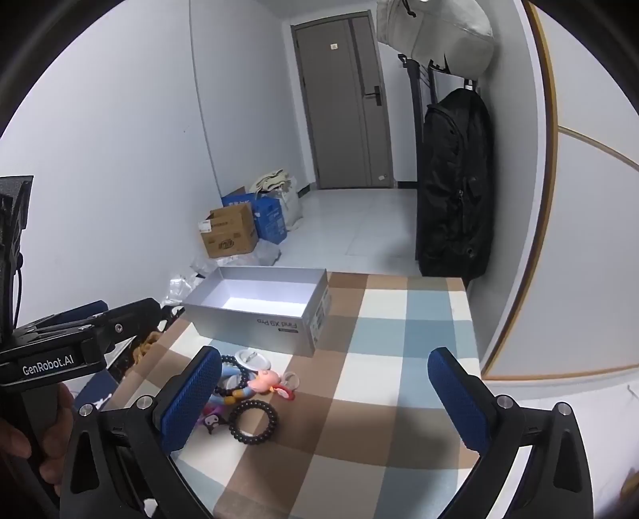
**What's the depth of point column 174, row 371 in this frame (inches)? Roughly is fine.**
11

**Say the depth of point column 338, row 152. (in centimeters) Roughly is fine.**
234

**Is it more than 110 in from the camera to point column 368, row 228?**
No.

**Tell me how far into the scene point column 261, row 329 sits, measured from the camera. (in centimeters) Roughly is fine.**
27

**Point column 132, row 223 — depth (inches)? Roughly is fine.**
32

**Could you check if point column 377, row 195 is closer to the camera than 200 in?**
Yes.

